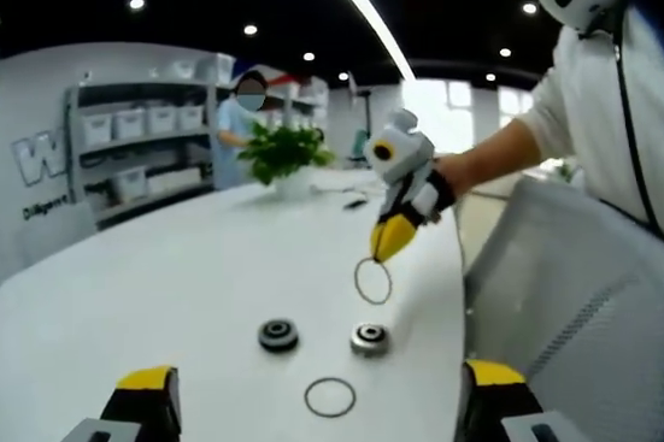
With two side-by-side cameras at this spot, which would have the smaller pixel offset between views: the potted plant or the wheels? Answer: the potted plant
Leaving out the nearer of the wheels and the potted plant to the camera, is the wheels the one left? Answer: no
